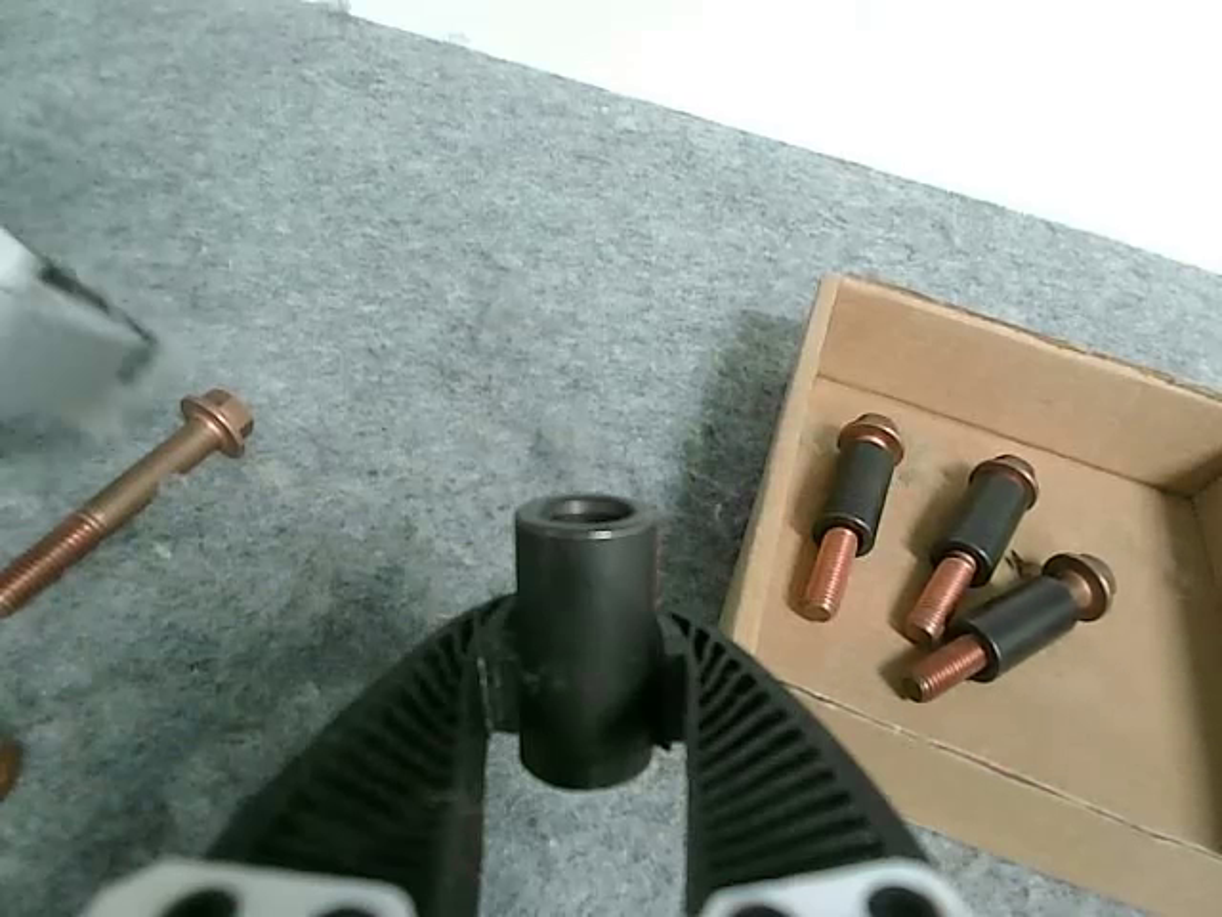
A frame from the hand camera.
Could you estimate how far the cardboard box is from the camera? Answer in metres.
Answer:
0.279
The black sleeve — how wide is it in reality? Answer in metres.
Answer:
0.024
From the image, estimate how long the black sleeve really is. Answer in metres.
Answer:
0.039
